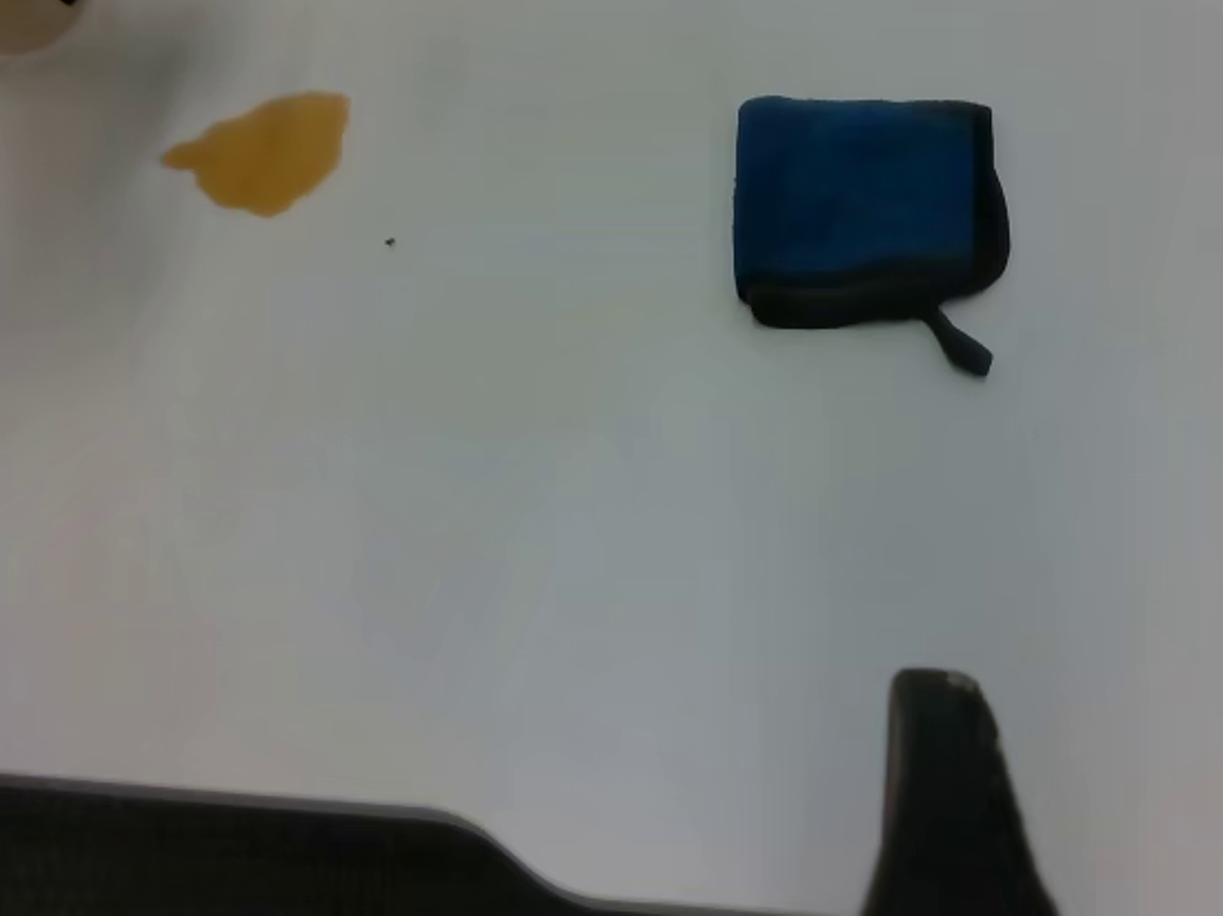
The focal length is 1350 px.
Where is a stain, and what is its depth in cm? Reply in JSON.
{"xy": [261, 161], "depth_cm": 61.9}
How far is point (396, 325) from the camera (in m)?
0.57
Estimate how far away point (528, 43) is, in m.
0.66
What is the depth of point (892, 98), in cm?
63.1
